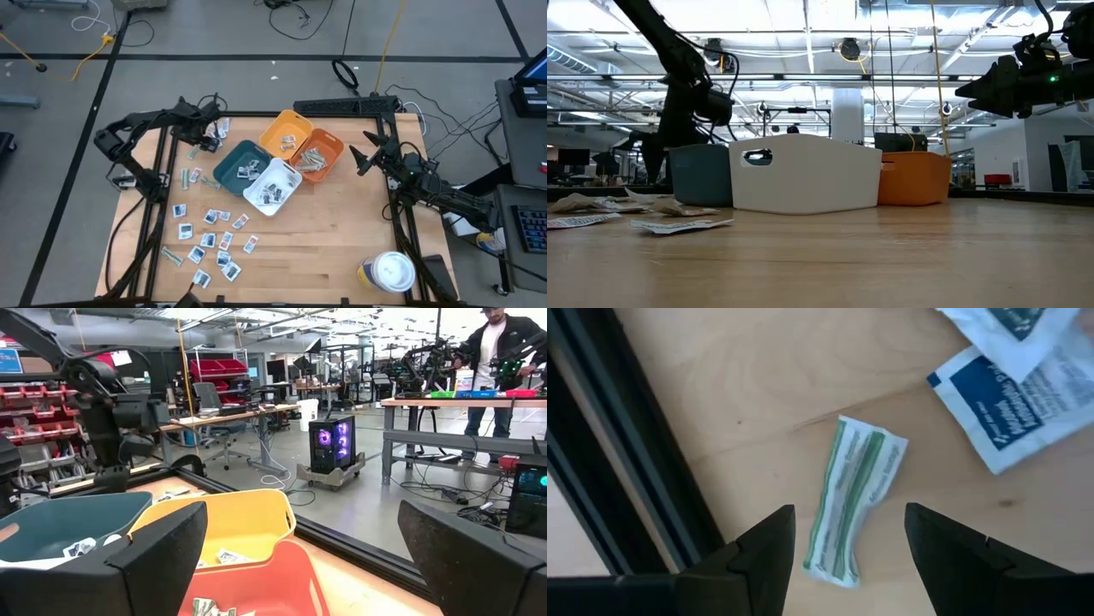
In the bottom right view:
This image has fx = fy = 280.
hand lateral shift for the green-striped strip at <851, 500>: Right: 0.4 centimeters.
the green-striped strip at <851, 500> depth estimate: 13.4 centimeters.
